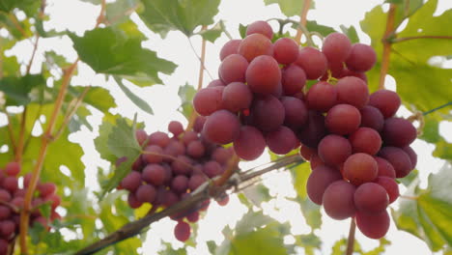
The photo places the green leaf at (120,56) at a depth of 0.560m.
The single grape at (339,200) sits 0.352m from the camera.
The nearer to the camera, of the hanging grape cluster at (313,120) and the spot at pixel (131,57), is the hanging grape cluster at (313,120).
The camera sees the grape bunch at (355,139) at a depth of 0.377m.
